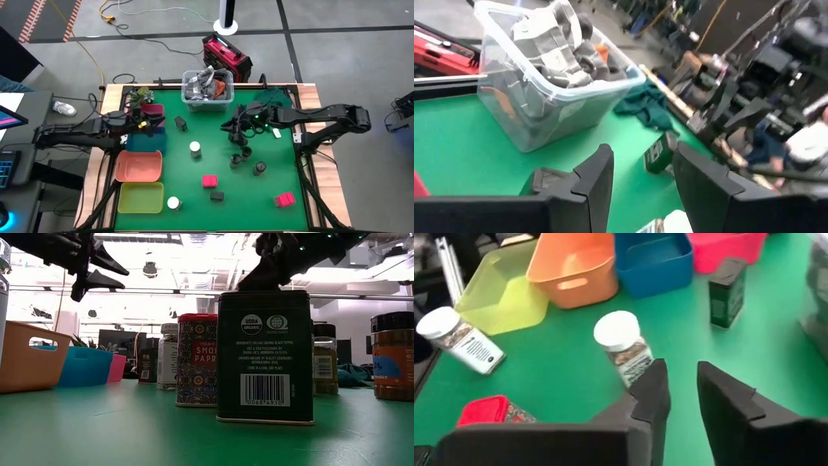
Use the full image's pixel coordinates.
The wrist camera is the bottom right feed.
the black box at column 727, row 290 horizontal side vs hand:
Right.
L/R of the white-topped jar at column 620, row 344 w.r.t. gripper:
Left.
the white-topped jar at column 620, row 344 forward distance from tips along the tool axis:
13.1 centimetres.
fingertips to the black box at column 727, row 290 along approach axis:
21.0 centimetres.
